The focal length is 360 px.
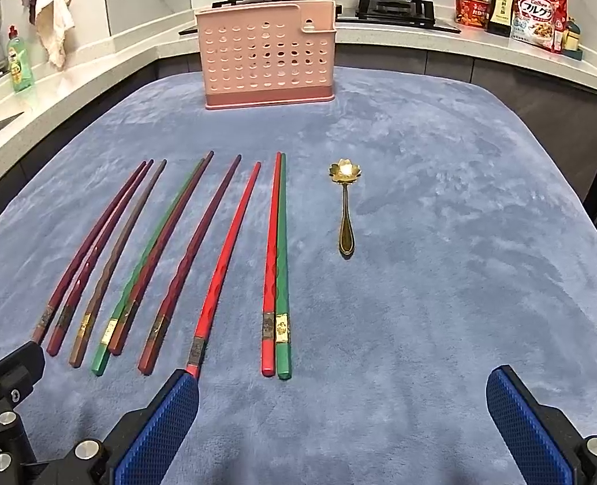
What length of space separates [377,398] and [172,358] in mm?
121

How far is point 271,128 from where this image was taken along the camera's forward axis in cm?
41.9

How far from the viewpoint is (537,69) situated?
68.6 cm

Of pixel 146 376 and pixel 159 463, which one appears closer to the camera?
pixel 159 463

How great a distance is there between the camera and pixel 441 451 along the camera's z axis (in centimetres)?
14.6

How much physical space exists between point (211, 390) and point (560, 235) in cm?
30.9

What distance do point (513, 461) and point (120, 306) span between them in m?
0.259

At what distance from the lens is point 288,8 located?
1.284 feet

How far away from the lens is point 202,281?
24.2 centimetres

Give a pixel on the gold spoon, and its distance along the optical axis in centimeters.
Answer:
(346, 206), 29.4 centimeters

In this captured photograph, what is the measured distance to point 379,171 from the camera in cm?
33.5

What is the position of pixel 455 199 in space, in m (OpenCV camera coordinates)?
(0.139, -0.041, 0.299)

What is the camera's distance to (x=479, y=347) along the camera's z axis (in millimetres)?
190

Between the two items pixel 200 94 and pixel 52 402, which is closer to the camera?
pixel 52 402

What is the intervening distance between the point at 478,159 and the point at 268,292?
0.939ft

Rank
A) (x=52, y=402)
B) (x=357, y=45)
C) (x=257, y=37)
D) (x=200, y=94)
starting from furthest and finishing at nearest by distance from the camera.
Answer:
(x=357, y=45), (x=200, y=94), (x=257, y=37), (x=52, y=402)

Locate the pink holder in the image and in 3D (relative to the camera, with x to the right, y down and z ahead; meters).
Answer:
[269, 56], at (-0.045, -0.251, 0.438)

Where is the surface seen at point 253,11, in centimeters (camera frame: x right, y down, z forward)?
(-6.7, -29.8, 39.1)

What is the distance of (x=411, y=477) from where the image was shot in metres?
0.139
